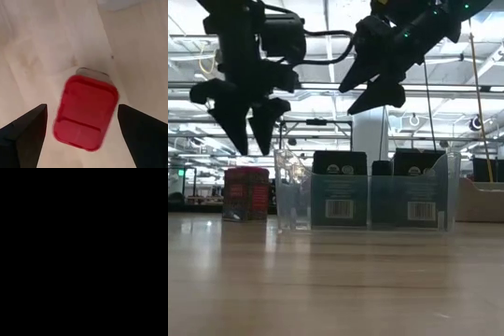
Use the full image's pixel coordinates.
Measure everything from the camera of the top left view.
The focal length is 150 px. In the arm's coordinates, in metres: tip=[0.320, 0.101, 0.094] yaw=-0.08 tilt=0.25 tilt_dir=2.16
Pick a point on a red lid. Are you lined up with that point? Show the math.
Red lid: pixel (85, 113)
Going straight down, the gripper lands at: (85, 104)
Gap right in the image ≈ 0.000 m
Gap up in the image ≈ -0.008 m
Image right, in the arm's axes = (cos(yaw), sin(yaw)) = (cos(-0.08), sin(-0.08)) = (0.997, -0.080)
Image up, in the arm's axes = (-sin(yaw), cos(yaw)) = (0.080, 0.997)
Move = gap right × image right + gap up × image up = 0.000 × (0.997, -0.080) + (-0.008) × (0.080, 0.997) = (-0.001, -0.008) m
Target = tip + move = (0.320, 0.101) + (-0.001, -0.008) = (0.319, 0.093) m
Length of the move = √((-0.001)² + (-0.008)²) = 0.008 m
Lined up (within 0.02 m)? 0.008 < 0.02, so yes
